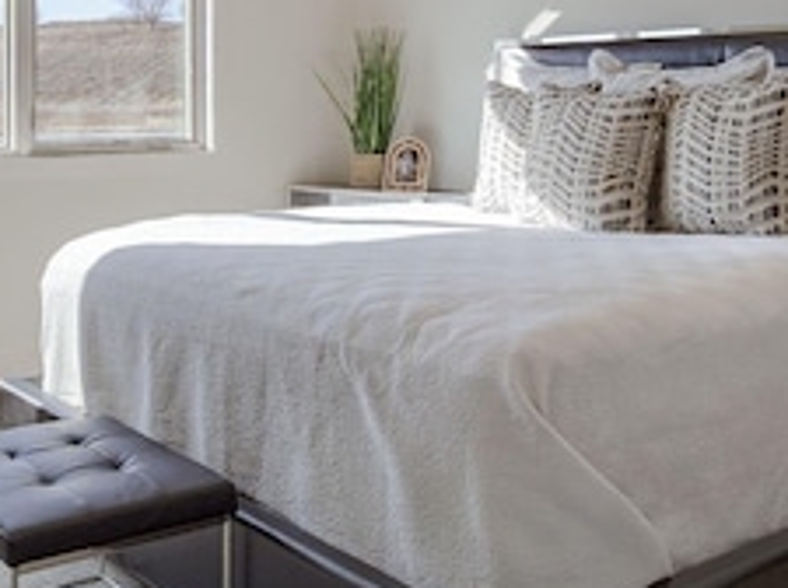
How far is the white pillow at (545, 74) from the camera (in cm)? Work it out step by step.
Edges: (492, 56), (591, 85)
Physical size ~ 37.6 cm
Apparent size = sqrt((591 - 492)**2 + (85 - 56)**2) = 103 px
Focal length ~ 1130 px
Depth = focal length * physical size / apparent size = 1130 * 37.6 / 103 = 412.5 cm
